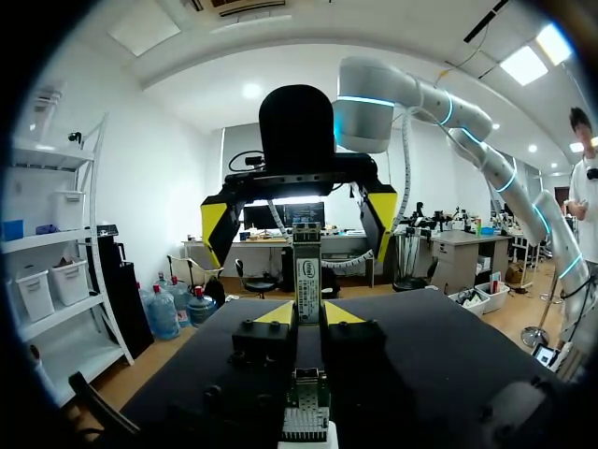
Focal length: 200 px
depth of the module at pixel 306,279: 0.10 metres
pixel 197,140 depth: 2.59 metres
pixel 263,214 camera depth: 2.68 metres
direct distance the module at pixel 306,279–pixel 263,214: 2.66 metres
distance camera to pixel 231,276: 3.04 metres
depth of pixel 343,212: 2.85 metres
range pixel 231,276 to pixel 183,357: 3.01 metres
